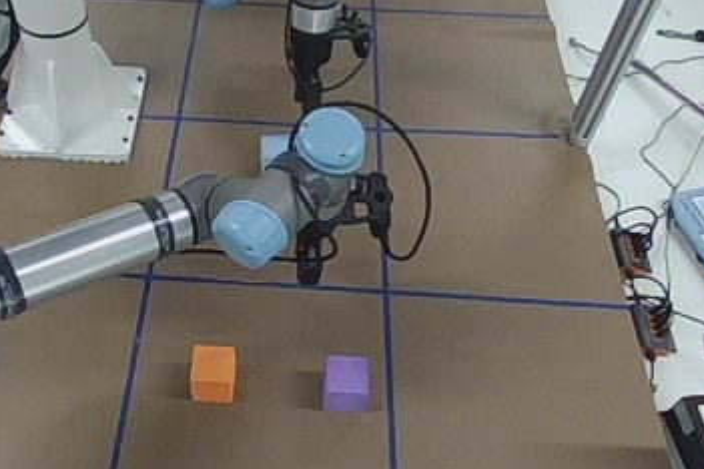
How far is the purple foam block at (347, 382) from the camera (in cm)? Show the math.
Edges: (347, 353), (347, 411)
Physical span ≈ 8.6 cm
Span in pixels = 411 - 353 = 58 px
Focal length ≈ 740 px
Distance from the camera = focal length × physical span / span in pixels = 740 × 8.6 / 58 = 109.7 cm
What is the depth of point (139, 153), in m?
1.417
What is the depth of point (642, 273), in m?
1.376
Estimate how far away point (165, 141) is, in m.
1.443
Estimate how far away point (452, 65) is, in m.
1.577
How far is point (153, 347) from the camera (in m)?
1.171
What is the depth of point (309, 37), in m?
1.217
